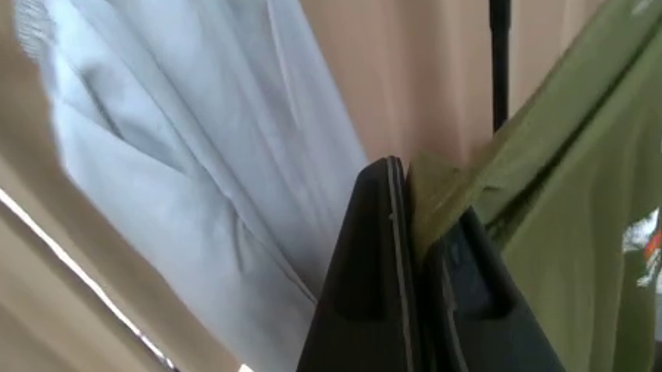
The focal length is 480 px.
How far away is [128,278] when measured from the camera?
739 mm

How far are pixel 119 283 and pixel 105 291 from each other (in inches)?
0.91

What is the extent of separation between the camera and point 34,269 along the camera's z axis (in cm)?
65.8

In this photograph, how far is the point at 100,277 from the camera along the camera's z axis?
71.4cm

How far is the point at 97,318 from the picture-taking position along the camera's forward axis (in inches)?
29.48

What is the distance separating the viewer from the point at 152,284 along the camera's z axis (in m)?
0.773

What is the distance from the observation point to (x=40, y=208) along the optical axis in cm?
62.0

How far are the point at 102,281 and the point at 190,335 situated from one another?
21.7 cm

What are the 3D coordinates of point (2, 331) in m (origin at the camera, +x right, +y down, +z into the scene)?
(-0.453, 0.202, 0.690)

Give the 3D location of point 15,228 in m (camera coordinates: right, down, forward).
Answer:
(-0.388, 0.053, 0.618)

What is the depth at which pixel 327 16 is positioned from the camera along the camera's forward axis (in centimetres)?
70.3

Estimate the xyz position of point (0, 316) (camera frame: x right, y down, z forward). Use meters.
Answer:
(-0.445, 0.178, 0.676)

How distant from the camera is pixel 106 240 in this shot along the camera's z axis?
0.697 m

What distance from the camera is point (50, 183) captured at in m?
0.613
